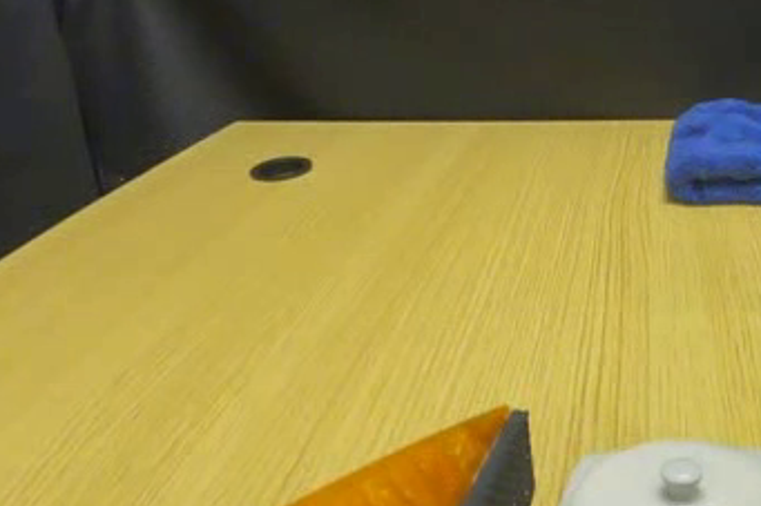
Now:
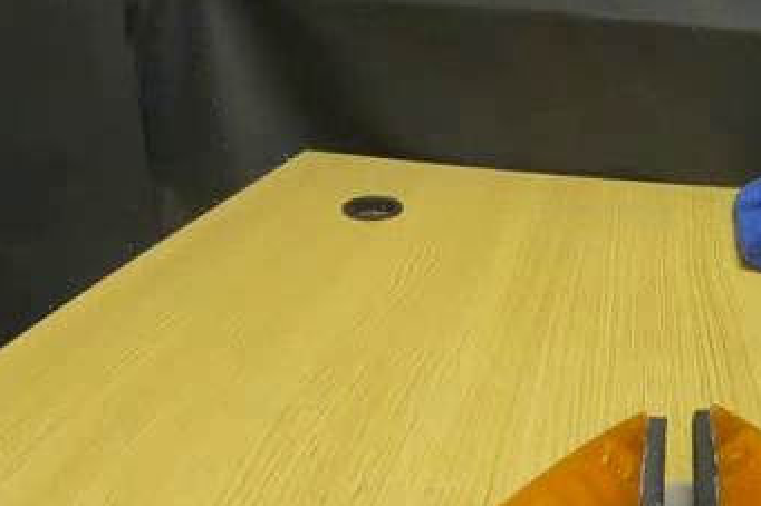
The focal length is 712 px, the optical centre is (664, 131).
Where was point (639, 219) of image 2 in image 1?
[562, 159]
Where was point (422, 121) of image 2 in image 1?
[347, 80]
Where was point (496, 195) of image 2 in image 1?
[418, 146]
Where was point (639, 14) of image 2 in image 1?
out of view
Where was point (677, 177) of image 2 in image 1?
[616, 113]
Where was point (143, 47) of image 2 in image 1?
[78, 37]
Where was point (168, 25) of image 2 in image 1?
[100, 12]
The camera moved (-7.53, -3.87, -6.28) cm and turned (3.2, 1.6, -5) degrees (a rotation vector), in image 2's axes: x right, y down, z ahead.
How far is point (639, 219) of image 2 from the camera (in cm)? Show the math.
In image 1: (562, 159)
Lens distortion: too large to triangulate
Depth by eye ≈ 61.8 cm
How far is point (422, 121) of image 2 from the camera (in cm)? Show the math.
In image 1: (347, 80)
Lens distortion: too large to triangulate
Depth by eye ≈ 70.4 cm
